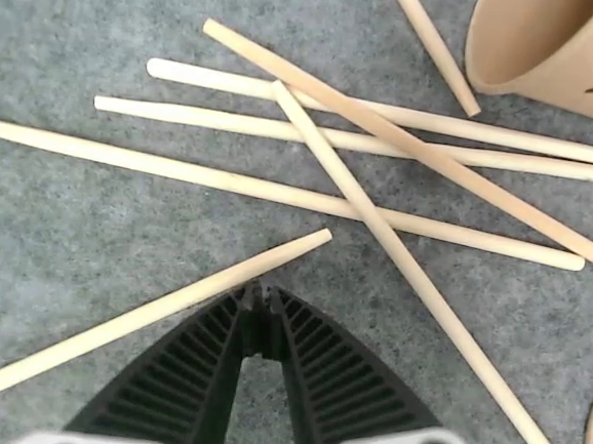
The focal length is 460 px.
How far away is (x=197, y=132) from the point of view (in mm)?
151

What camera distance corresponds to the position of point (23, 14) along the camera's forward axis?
0.485 feet

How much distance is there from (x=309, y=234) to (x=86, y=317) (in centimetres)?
7.3

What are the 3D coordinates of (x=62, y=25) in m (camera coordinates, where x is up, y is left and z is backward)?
(0.064, 0.076, -0.149)

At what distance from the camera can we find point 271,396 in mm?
143

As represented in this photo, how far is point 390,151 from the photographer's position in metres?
0.157

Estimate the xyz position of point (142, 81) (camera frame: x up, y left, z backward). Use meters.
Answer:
(0.046, 0.050, -0.151)

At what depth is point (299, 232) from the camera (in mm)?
151

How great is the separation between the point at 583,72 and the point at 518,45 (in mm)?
46

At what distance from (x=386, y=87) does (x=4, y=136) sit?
0.406 ft

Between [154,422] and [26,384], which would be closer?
[154,422]

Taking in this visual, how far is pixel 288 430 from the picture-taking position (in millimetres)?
143

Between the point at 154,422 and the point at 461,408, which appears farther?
the point at 461,408

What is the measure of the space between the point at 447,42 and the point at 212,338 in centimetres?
13.0

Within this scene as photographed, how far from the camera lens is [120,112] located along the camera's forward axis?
5.84 inches

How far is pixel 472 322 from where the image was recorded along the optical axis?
0.155 m

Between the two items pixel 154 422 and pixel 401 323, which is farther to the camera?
pixel 401 323

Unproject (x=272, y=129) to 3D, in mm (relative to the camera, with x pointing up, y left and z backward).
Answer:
(30, 8, -152)

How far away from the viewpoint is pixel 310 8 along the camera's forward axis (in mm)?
161

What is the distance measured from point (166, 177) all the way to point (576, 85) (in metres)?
0.117
